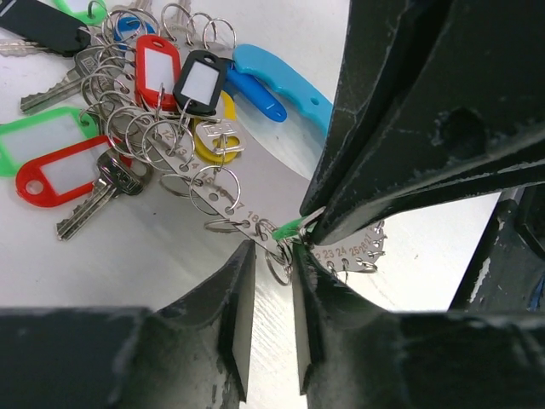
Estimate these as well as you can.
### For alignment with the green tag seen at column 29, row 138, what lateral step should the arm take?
left by 4.3 inches

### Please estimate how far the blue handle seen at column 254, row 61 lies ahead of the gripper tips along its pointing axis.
4.7 inches

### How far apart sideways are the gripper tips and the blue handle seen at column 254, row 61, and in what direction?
left by 0.4 inches

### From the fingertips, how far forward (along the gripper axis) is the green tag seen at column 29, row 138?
1.5 inches

